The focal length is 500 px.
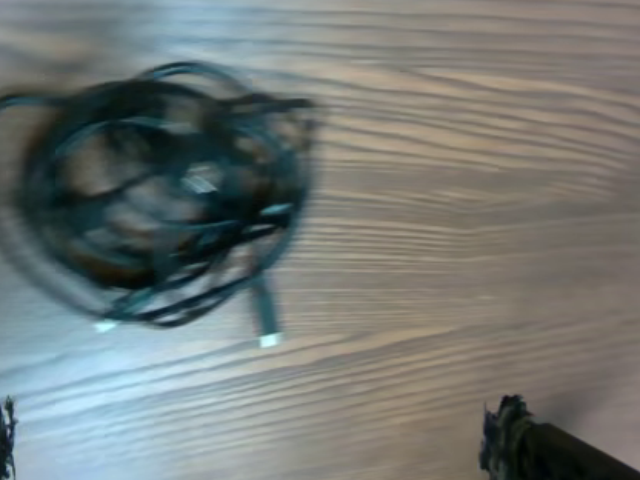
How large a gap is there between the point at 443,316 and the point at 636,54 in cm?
19.8

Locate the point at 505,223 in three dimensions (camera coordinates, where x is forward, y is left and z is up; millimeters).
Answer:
(342, -118, 10)

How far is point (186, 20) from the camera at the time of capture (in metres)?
0.229

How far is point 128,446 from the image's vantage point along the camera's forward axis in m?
0.296

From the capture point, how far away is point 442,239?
1.075 ft

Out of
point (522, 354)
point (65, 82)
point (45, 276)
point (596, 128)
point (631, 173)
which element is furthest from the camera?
point (522, 354)

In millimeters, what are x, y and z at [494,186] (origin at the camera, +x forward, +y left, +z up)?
(328, -107, 33)

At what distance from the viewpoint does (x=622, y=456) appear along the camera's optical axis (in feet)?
1.602

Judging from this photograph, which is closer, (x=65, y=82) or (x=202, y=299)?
(x=65, y=82)

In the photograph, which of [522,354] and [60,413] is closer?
[60,413]

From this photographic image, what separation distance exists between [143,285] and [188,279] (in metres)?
0.025

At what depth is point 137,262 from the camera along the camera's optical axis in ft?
0.845

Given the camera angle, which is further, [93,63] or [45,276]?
[45,276]

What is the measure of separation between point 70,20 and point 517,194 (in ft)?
0.903

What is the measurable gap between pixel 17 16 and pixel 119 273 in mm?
129

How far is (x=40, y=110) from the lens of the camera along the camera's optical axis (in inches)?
8.55

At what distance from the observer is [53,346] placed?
0.257 meters

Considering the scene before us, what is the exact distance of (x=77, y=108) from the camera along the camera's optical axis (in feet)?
0.729

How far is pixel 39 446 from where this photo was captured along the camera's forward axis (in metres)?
0.274

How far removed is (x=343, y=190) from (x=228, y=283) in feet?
0.278

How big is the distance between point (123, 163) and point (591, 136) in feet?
0.945

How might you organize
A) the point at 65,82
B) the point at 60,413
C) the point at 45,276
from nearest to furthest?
the point at 65,82 → the point at 45,276 → the point at 60,413

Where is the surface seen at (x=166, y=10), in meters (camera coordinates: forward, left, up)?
(0.224, 0.070, 0.106)
